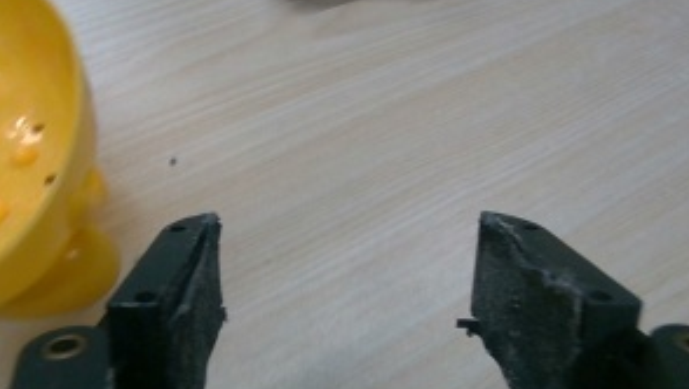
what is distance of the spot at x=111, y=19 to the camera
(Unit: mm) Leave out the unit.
252
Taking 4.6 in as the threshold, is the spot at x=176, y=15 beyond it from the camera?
yep
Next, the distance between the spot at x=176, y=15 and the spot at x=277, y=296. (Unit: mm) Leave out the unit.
173
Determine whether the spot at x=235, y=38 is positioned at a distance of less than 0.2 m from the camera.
nope
